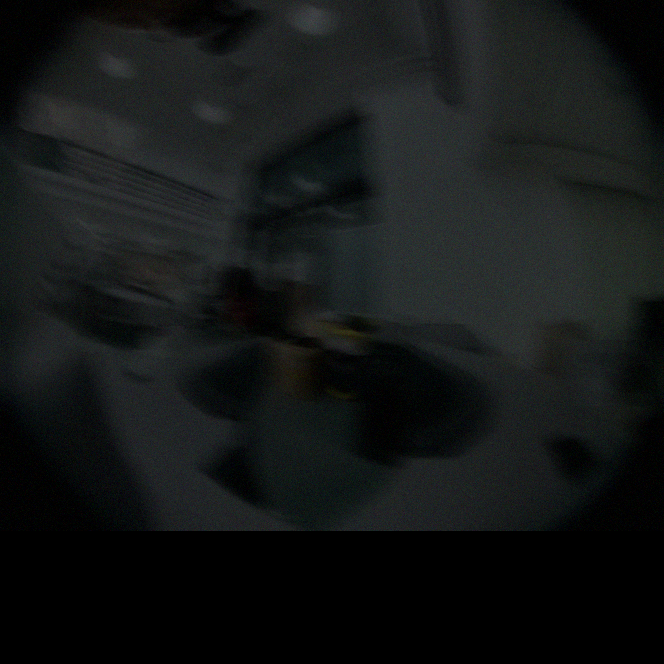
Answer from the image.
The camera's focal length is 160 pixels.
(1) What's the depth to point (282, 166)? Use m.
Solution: About 3.88 m
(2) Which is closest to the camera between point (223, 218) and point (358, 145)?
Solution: Point (358, 145)
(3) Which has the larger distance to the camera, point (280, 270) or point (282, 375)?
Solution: Point (280, 270)
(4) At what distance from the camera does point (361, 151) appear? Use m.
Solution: About 2.57 m
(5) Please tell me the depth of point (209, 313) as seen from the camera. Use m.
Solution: About 2.46 m
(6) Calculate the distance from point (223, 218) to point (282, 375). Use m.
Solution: About 5.18 m
